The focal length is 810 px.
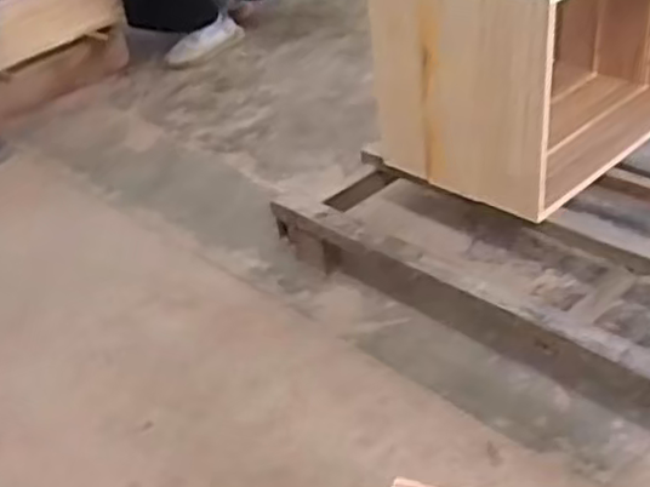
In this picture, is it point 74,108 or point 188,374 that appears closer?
point 188,374

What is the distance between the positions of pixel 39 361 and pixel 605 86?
119.0 centimetres

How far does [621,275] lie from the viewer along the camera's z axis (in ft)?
4.083

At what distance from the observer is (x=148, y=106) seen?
2062 millimetres

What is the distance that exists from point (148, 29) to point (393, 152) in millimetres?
1026

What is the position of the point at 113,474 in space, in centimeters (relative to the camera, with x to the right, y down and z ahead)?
(-29.5, 32.7, 113.5)

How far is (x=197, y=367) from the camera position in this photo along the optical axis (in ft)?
4.250

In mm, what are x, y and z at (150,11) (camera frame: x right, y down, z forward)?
(-433, -577, 2184)

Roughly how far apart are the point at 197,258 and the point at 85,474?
503 millimetres

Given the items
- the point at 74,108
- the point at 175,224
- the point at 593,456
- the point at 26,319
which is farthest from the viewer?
the point at 74,108

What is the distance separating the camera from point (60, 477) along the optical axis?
1148mm

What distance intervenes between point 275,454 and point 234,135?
93.9 centimetres

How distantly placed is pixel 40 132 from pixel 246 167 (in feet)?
1.829

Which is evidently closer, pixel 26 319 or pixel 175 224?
pixel 26 319

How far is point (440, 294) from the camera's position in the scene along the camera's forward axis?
1.215m

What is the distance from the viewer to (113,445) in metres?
1.178

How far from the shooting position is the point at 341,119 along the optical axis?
6.188 ft

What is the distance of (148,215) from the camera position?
5.527 feet

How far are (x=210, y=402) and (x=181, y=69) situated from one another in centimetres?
122.3

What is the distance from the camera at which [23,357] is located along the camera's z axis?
138.4 cm

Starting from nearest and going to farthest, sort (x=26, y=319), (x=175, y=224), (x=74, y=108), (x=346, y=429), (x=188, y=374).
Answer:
(x=346, y=429)
(x=188, y=374)
(x=26, y=319)
(x=175, y=224)
(x=74, y=108)

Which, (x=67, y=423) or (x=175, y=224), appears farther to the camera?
(x=175, y=224)

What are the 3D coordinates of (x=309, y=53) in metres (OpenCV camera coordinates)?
(-0.033, -0.494, 2.240)
